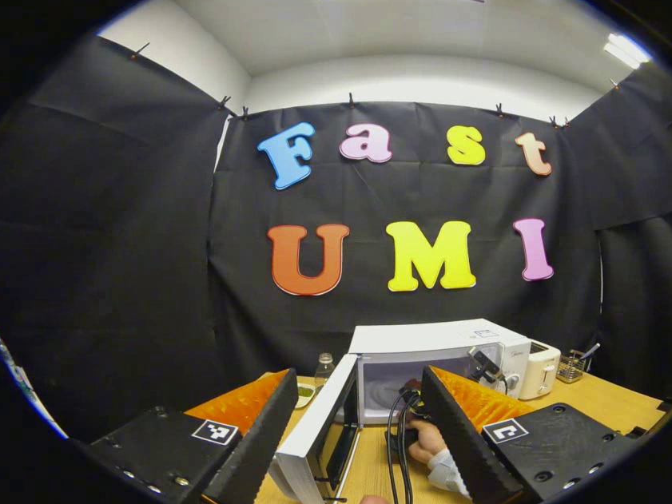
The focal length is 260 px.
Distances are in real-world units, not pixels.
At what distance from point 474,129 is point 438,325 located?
3.191 feet

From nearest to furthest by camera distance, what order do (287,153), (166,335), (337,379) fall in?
(337,379)
(166,335)
(287,153)

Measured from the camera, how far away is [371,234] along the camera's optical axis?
919 millimetres

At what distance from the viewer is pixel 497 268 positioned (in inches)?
31.63

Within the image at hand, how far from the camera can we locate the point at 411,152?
949 mm

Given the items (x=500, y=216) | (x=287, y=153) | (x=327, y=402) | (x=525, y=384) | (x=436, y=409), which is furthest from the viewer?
(x=287, y=153)

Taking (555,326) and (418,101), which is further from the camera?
(418,101)

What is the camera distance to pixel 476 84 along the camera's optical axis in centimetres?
98.9

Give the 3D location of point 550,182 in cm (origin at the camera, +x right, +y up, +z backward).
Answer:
(93.9, 36.8, -79.5)

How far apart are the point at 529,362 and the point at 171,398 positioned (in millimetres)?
1099

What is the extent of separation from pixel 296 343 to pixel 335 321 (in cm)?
17.4

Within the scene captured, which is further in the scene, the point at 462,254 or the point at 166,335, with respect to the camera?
the point at 462,254

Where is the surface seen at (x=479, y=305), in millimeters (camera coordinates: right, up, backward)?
(516, -219, -798)

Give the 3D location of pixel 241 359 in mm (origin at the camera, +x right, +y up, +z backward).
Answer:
(-377, -468, -865)

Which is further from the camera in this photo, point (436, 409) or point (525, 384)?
point (525, 384)

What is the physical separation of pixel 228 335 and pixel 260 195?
2.067ft

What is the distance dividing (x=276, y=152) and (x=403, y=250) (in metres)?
0.693

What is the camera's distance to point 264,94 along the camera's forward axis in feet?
4.529

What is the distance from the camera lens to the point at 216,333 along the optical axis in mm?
853

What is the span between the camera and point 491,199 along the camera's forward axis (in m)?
0.857

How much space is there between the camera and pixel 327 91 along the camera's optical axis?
3.616 feet

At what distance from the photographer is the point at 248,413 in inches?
3.49

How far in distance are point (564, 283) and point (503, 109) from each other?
1073mm
